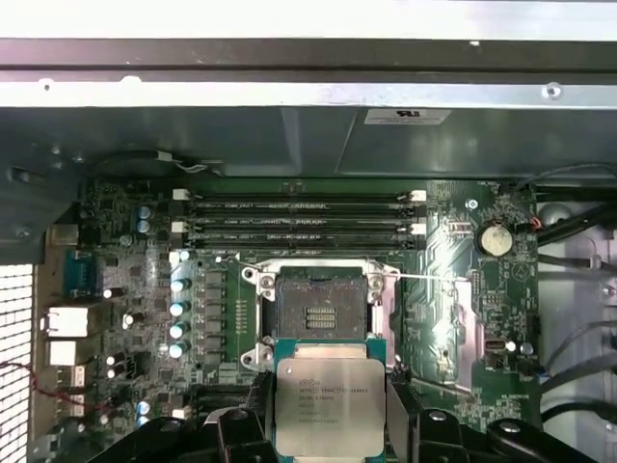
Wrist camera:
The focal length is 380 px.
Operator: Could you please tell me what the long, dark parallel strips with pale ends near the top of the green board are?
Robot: Memory (RAM) slots
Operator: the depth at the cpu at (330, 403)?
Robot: Approximately 150 millimeters.
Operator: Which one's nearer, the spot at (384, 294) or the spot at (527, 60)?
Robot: The spot at (527, 60) is closer to the camera.
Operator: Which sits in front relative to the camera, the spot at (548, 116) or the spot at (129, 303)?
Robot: Closer: the spot at (548, 116)
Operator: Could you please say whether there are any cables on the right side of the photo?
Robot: Yes, there are several dark cables on the right side.
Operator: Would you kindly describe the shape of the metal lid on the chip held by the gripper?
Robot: It is roughly square with rounded corners.
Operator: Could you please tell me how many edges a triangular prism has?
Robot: Nine edges
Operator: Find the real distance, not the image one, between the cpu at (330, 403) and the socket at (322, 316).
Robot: Close to 97 millimeters.
